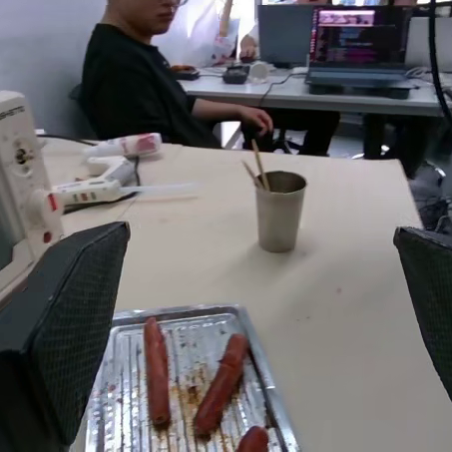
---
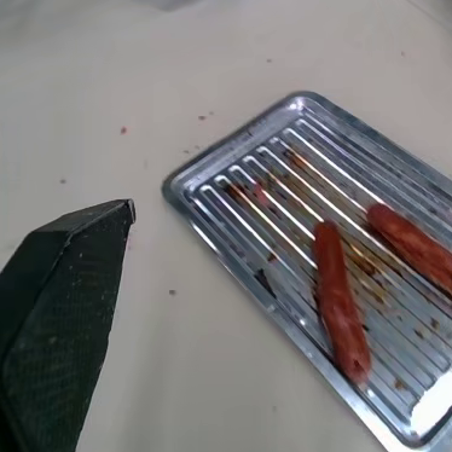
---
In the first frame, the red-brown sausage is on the left.
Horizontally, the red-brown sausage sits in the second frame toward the right.
